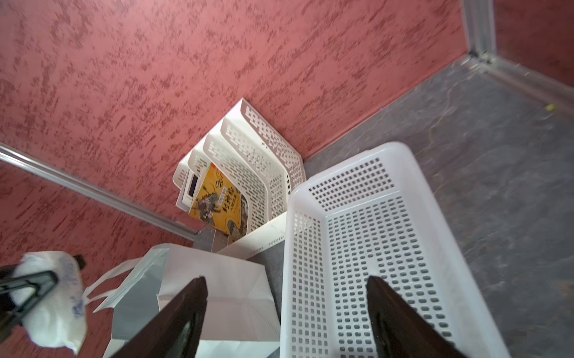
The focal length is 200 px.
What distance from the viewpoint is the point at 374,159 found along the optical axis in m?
0.385

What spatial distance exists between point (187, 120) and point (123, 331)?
0.486 meters

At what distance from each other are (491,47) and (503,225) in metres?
0.417

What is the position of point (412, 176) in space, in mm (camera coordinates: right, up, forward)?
(198, -2, 309)

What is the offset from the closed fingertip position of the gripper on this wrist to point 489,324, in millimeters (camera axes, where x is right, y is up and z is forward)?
(194, -81, 94)

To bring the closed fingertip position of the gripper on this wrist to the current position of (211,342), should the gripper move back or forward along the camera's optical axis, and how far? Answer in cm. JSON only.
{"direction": "forward", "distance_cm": 21.5}

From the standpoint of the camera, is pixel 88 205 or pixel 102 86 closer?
pixel 102 86

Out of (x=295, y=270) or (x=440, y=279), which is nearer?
(x=440, y=279)

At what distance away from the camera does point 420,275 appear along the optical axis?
320mm

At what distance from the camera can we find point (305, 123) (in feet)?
2.039

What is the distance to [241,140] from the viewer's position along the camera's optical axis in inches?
23.37

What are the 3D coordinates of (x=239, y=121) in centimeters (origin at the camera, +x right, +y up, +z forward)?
(-13.0, 14.6, 59.1)

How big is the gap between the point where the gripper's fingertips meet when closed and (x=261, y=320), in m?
0.396

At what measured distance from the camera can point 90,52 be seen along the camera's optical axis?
466 mm

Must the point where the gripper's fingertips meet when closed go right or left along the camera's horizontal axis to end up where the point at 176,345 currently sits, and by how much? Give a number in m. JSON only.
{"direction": "left", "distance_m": 0.042}

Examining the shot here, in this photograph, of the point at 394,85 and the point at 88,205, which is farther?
the point at 88,205

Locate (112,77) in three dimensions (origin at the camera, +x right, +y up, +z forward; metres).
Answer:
(-0.430, 0.230, 0.505)

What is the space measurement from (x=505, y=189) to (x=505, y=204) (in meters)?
0.025

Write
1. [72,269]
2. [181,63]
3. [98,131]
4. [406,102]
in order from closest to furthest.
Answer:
[72,269] → [181,63] → [406,102] → [98,131]

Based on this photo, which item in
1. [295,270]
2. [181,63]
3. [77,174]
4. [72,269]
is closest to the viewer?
[72,269]

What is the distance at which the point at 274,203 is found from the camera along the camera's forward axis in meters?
0.672

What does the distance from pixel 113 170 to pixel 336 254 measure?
79.5cm

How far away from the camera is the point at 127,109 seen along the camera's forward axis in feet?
1.854

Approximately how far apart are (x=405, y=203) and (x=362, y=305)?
196 mm

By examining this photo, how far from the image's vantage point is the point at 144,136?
62.6cm

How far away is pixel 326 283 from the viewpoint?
0.420 meters

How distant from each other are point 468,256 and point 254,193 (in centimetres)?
52.0
